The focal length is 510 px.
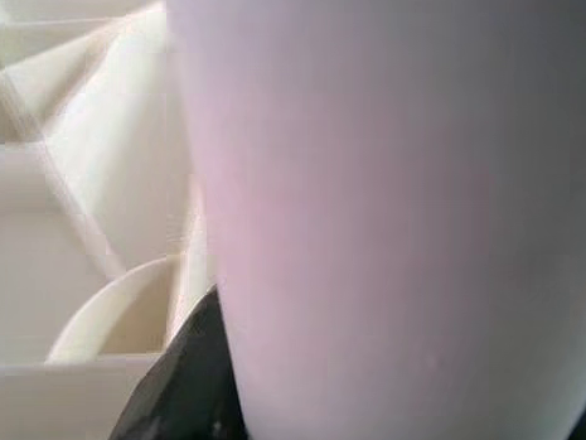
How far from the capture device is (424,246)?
4.9 centimetres

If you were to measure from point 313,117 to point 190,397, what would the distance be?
1.39 inches

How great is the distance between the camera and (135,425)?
5.9cm

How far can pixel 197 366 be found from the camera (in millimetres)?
62

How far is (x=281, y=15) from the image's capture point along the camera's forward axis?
4.3 cm

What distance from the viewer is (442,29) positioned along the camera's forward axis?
40 millimetres

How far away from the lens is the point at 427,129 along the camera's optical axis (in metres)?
0.043

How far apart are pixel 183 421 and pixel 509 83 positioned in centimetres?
4.8

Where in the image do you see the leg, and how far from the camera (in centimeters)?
[429, 208], 4.7 centimeters

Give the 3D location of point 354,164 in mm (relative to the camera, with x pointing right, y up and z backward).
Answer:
(6, 5, -47)

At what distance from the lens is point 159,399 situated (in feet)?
0.196

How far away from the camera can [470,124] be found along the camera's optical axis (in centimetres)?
4.2

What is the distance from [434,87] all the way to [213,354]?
4.1 centimetres

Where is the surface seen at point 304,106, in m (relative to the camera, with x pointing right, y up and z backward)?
(0.001, 0.010, -0.046)
